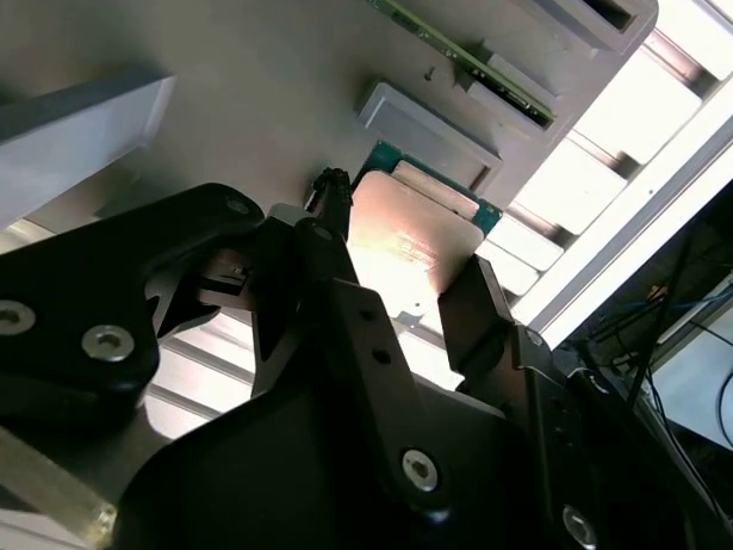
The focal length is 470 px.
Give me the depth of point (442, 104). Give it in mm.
181 mm
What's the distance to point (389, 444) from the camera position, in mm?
66 mm
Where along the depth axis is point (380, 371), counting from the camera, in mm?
79 mm
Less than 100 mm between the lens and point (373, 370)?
yes
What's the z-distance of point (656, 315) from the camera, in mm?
1108 mm
